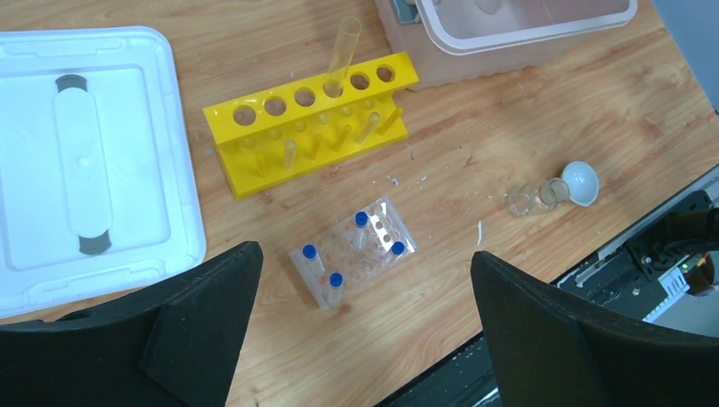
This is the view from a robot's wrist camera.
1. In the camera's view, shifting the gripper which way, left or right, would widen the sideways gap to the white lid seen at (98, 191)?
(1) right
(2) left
(1)
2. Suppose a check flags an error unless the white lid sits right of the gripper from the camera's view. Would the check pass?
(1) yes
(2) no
(2)
